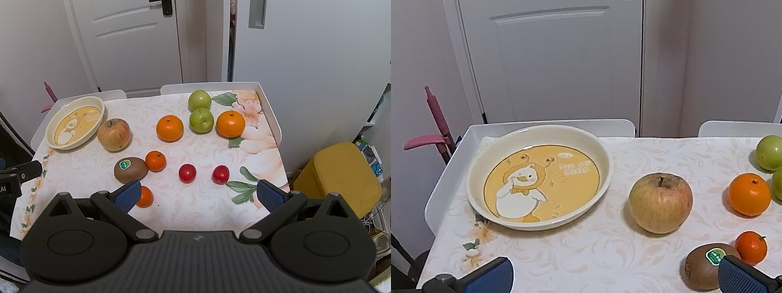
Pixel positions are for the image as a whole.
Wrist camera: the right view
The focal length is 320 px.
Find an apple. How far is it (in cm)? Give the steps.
Pixel: (660, 203)
Opposite edges: (628, 203), (692, 203)
Size in the image = 692 - 628 = 64 px
Real size ≈ 7.2 cm
Distance = focal length × real size / size in the image = 320 × 7.2 / 64 = 36.0 cm
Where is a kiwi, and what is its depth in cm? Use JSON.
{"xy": [699, 267], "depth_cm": 30.7}
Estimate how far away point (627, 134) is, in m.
0.504
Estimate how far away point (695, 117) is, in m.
1.219
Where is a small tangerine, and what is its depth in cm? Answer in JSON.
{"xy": [750, 246], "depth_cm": 32.6}
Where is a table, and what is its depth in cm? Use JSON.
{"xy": [576, 267], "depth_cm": 34.4}
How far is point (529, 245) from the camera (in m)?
0.365
